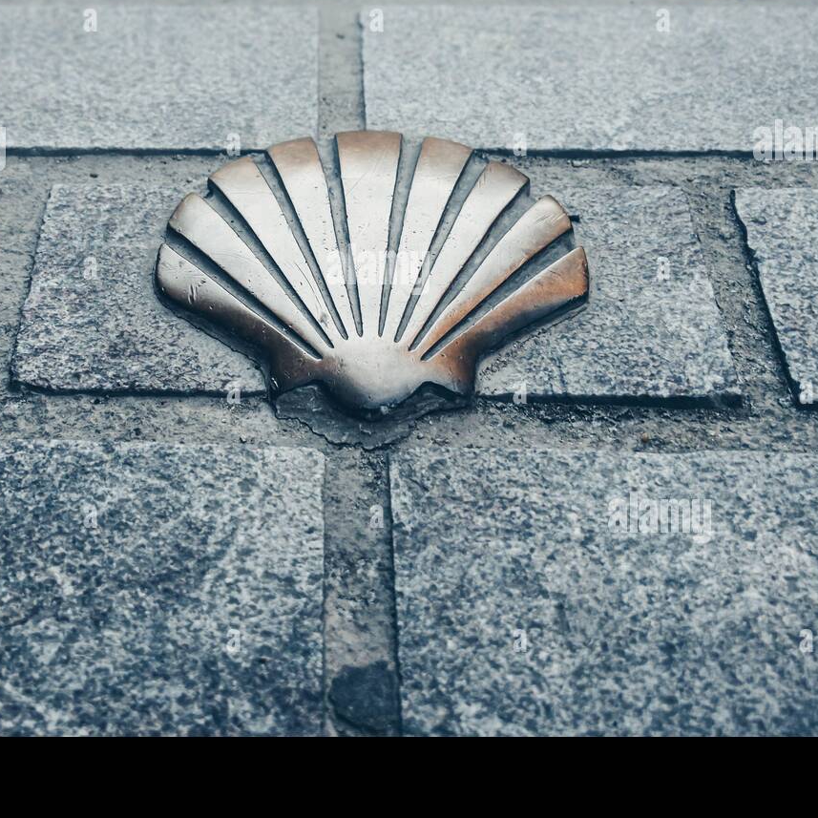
[request] Is it the metal shell marker at pixel (372,262) or the granite paving stone at pixel (663,75) that's closer to the camera? Tell me briefly.
[reply] Going with the metal shell marker.
[request] How much length does the metal shell marker at pixel (372,262) have? No need to be exact. Tell me briefly.
[reply] It's 12 cm long.
